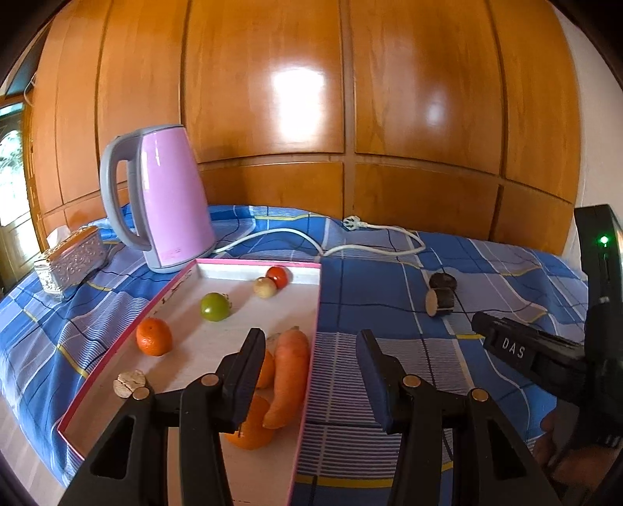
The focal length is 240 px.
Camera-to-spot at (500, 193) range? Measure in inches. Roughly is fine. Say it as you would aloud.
Sixteen inches.
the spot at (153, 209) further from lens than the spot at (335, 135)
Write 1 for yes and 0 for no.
0
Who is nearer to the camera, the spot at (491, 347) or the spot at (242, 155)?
The spot at (491, 347).
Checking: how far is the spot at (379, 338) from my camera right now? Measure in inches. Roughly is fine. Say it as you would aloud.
Nine inches.
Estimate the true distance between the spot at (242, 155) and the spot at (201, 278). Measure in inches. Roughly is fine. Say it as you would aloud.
Twelve inches.
